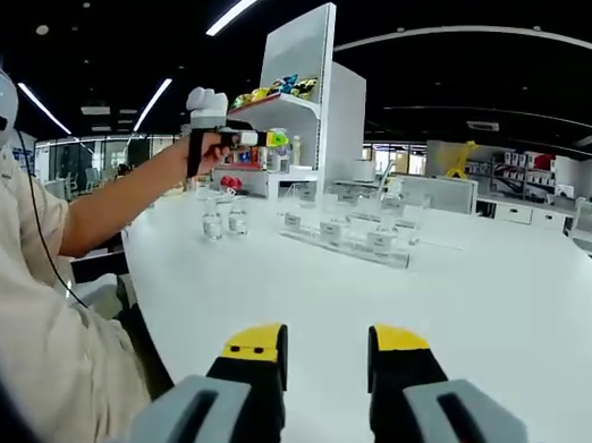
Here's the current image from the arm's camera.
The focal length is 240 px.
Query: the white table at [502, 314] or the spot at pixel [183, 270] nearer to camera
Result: white table at [502, 314]
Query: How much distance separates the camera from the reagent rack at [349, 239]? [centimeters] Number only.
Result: 46
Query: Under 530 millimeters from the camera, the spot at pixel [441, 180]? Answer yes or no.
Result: No
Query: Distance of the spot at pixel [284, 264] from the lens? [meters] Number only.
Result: 0.41
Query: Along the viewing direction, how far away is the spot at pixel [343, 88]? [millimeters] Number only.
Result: 3129
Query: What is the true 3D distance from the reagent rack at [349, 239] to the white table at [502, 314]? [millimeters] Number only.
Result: 316
